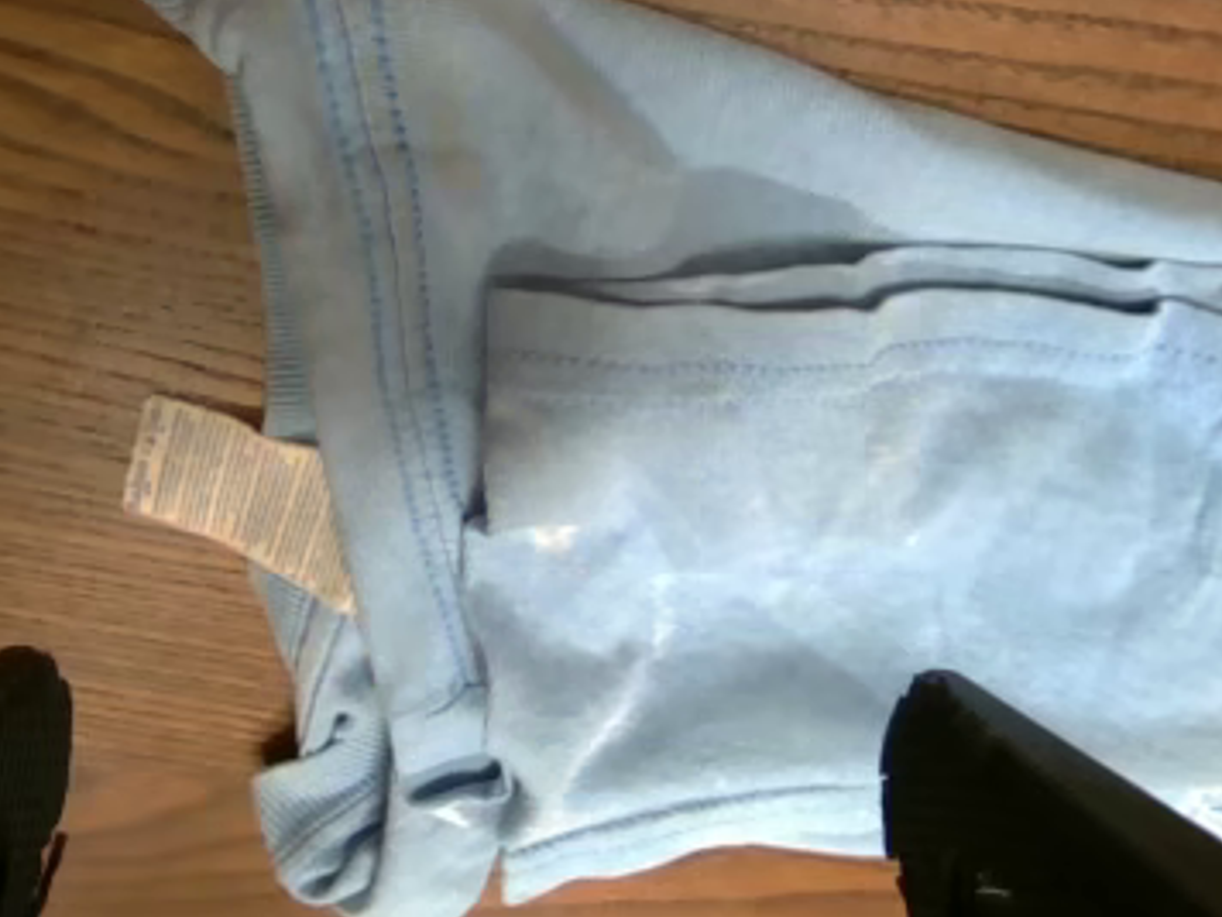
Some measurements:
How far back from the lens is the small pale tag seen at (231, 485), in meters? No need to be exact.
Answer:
0.21 m
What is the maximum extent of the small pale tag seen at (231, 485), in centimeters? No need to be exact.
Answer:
4 cm
